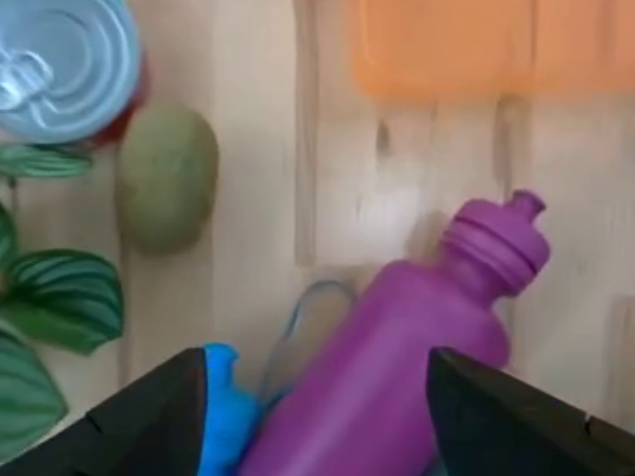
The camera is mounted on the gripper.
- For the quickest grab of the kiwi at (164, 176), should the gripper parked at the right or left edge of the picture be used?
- left
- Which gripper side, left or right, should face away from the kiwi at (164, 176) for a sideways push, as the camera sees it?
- right
